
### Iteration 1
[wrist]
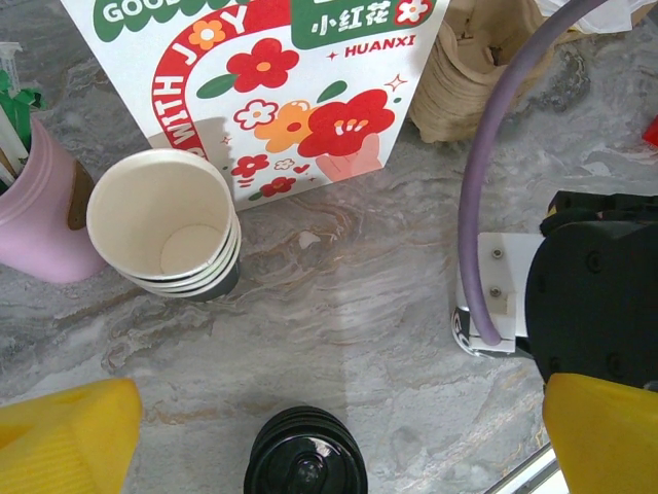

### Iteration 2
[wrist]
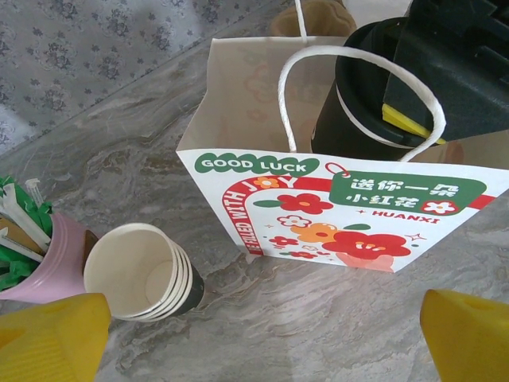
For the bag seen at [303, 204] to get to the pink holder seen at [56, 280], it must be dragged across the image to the left.
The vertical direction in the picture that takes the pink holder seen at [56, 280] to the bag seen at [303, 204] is up.
